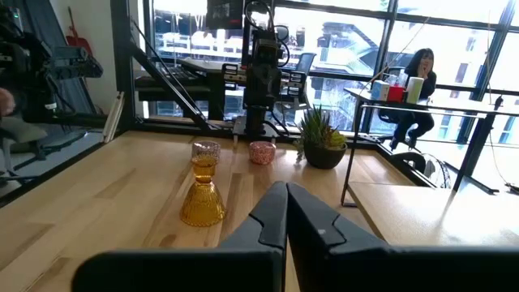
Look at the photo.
### Which ways, and how much each, should the gripper shift so its fingertips land on the amber candle stick holder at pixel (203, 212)? Report lengths in millimetres. Use a full sentence.
Relative to the jaws and in their own frame, the amber candle stick holder is 99 mm to the left, 168 mm down and 230 mm forward.

